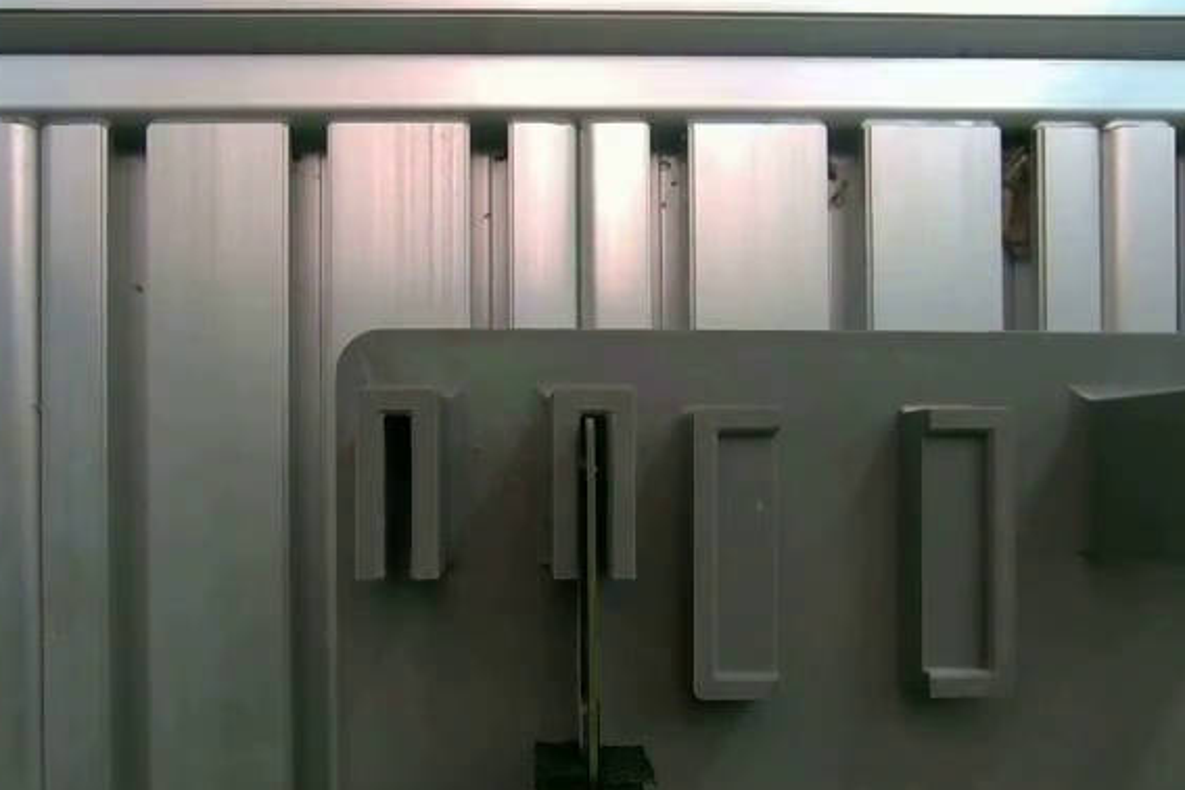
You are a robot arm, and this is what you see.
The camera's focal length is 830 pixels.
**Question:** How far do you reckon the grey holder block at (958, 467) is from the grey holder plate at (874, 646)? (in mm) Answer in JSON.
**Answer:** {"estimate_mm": 42}

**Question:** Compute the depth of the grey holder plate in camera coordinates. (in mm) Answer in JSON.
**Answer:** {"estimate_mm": 176}

